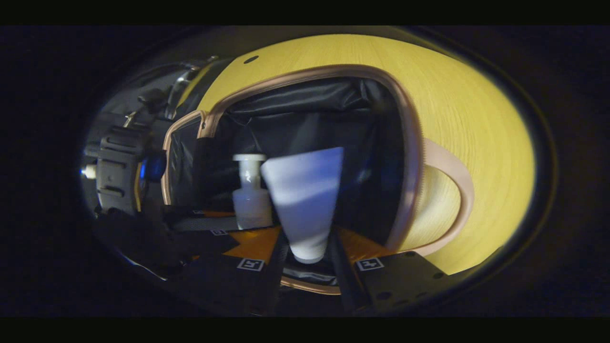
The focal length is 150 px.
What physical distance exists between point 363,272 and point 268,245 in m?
0.069

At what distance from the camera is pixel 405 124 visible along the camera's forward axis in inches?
3.20

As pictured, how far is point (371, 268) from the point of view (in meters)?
0.062

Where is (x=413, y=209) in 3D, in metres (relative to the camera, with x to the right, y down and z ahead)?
(0.080, 0.022, 0.080)

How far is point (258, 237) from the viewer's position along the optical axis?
105 mm

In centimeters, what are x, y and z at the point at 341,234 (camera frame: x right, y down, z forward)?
(3.3, 5.3, 12.2)

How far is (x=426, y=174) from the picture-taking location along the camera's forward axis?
0.244 ft

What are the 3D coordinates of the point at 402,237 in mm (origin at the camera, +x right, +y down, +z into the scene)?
(78, 49, 86)

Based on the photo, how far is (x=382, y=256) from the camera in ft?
0.244

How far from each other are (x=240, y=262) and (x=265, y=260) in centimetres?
1.6

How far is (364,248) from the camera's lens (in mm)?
93

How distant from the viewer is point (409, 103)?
7.3 cm

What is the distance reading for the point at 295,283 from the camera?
0.492ft

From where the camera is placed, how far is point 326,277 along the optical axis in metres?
0.146
